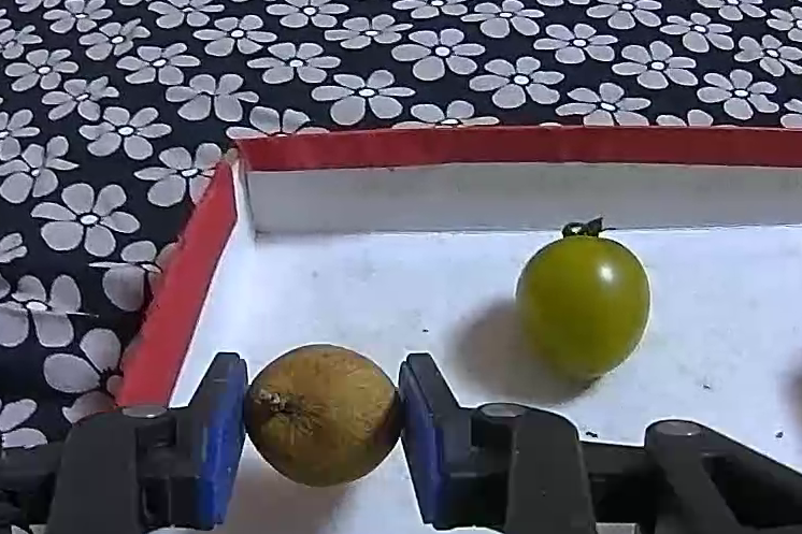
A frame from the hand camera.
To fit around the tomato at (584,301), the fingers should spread 3.3 cm.
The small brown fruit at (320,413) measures 2.8 cm across.
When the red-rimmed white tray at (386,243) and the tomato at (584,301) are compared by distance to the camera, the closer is the tomato.
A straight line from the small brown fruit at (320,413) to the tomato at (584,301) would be 7.8 cm long.
